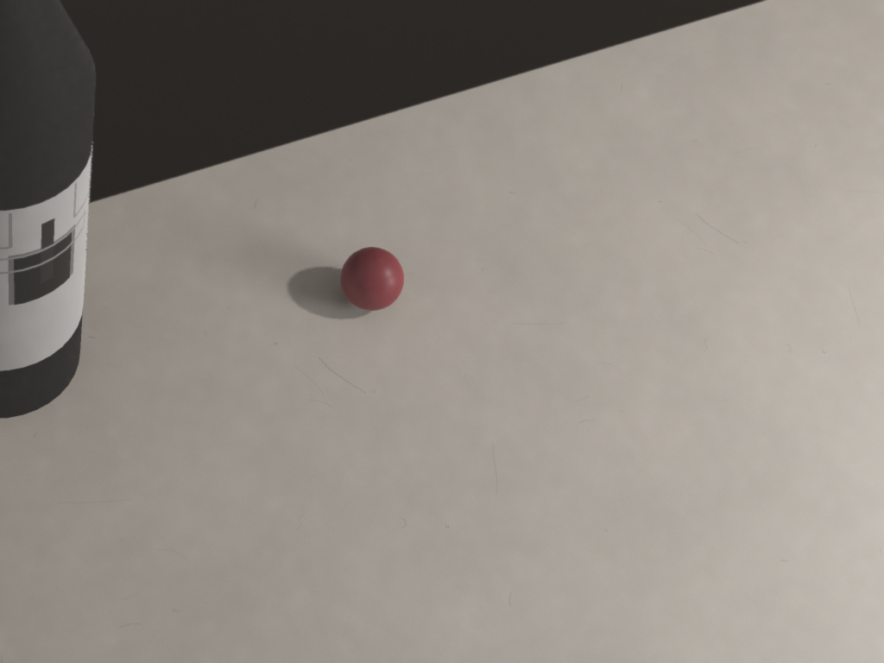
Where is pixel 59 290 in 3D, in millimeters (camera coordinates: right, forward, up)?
(-160, 623, 17)

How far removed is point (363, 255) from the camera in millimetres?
741

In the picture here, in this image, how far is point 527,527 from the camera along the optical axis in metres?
0.708

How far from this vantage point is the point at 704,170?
2.868ft

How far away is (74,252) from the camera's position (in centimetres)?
61.4

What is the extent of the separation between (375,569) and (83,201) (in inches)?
8.36

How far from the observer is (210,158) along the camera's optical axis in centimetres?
132.0

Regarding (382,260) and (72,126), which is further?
(382,260)

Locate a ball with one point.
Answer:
(372, 279)

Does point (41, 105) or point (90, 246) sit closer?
point (41, 105)

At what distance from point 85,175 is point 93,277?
15.6 centimetres

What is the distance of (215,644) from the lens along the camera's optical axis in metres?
0.639

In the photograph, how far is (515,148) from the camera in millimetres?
849

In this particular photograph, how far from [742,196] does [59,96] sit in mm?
458

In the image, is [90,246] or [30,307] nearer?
[30,307]

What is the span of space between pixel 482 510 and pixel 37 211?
259 mm

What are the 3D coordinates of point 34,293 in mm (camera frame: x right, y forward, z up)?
(-167, 609, 16)

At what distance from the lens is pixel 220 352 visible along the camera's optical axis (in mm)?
725
